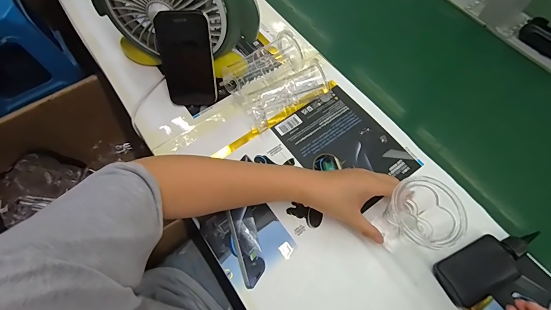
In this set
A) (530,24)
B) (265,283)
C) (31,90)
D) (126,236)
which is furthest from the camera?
(31,90)

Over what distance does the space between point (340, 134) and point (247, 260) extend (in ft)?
0.767

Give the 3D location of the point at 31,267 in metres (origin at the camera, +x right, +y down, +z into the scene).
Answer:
(-0.155, 0.071, 0.198)

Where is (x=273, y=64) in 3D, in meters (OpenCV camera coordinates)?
(-0.004, -0.152, 0.529)

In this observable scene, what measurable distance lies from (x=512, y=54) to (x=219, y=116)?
676 millimetres

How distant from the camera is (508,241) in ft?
1.454

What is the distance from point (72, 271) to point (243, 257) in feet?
0.787

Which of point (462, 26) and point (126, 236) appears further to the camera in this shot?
point (462, 26)

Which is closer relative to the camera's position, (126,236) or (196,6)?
(126,236)

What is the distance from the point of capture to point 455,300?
16.15 inches

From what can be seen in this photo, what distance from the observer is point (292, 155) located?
494 millimetres

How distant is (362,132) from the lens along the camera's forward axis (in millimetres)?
513

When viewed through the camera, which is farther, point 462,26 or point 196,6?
point 462,26

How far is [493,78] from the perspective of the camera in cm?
79.7

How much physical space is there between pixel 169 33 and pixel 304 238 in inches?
21.59

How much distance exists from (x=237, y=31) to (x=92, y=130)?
0.537 m

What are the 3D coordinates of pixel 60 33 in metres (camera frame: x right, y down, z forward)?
(-0.968, -0.547, 1.346)

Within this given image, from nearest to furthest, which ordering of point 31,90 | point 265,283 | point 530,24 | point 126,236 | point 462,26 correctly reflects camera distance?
point 126,236 < point 265,283 < point 530,24 < point 462,26 < point 31,90

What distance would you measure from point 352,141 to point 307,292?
0.227 meters

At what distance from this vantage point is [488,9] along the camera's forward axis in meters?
0.613

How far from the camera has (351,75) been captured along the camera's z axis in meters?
1.018

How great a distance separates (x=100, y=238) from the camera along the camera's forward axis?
26.0cm

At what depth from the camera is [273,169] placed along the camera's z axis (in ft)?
1.364
